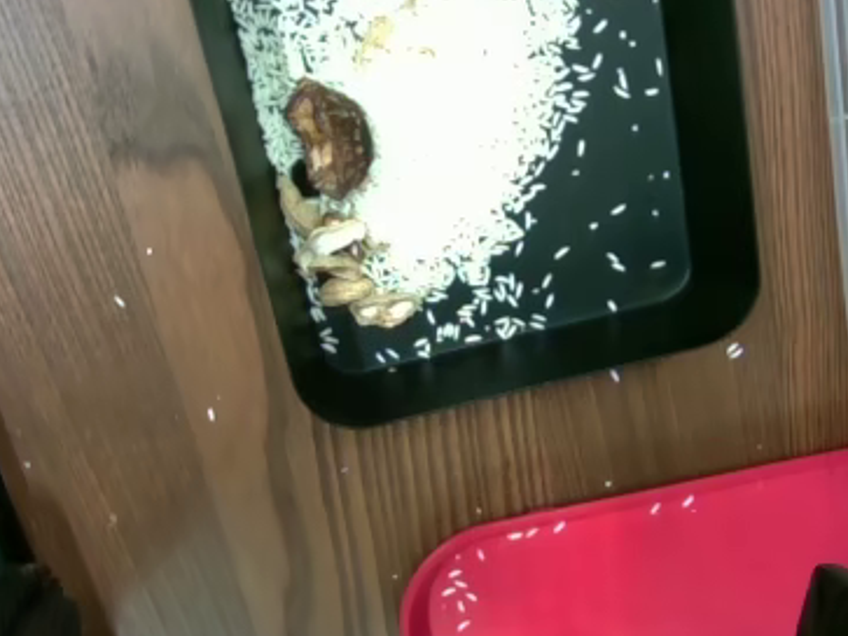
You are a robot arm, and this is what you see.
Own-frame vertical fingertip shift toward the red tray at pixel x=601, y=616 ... down
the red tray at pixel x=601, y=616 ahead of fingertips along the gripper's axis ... 8 in
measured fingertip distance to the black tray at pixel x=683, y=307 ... 11 in
